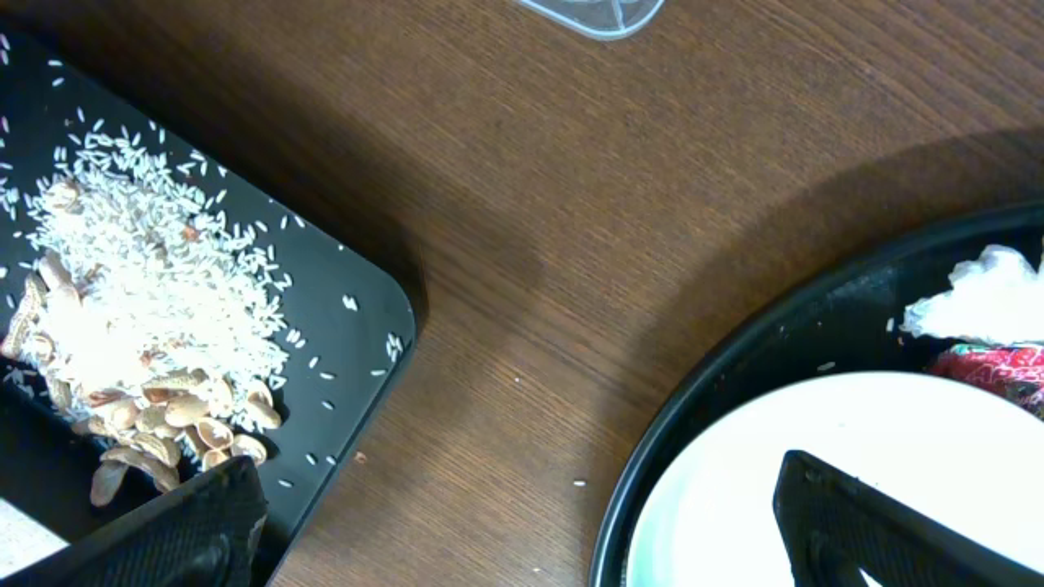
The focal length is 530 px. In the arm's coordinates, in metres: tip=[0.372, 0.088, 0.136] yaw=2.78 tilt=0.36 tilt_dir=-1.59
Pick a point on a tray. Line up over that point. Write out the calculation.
Tray: pixel (56, 103)
Where the gripper would land: (561, 333)
Offset right in the picture ≈ -0.235 m
Offset up in the picture ≈ 0.102 m
Picture right, in the arm's axes = (cos(yaw), sin(yaw)) = (cos(2.78), sin(2.78)) = (-0.935, 0.354)
Picture up, in the arm's axes = (-sin(yaw), cos(yaw)) = (-0.354, -0.935)
Move = offset right * picture right + offset up * picture up = -0.235 * (-0.935, 0.354) + 0.102 * (-0.354, -0.935) = (0.184, -0.179) m
New position = tip + move = (0.372, 0.088) + (0.184, -0.179) = (0.556, -0.091) m
Length of the move = sqrt(0.184^2 + (-0.179)^2) = 0.257 m
Lined up to begin with (within 0.02 m)? 0.257 >= 0.02, so no
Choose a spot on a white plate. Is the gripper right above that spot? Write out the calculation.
White plate: pixel (922, 434)
Where the gripper would land: (561, 333)
Offset right in the picture ≈ 0.149 m
Offset up in the picture ≈ -0.038 m
Picture right, in the arm's axes = (cos(yaw), sin(yaw)) = (cos(2.78), sin(2.78)) = (-0.935, 0.354)
Picture up, in the arm's axes = (-sin(yaw), cos(yaw)) = (-0.354, -0.935)
Move = offset right * picture right + offset up * picture up = 0.149 * (-0.935, 0.354) + (-0.038) * (-0.354, -0.935) = (-0.126, 0.088) m
New position = tip + move = (0.372, 0.088) + (-0.126, 0.088) = (0.246, 0.176) m
Length of the move = sqrt((-0.126)^2 + 0.088^2) = 0.154 m
Lined up (within 0.02 m)? 0.154 >= 0.02, so no
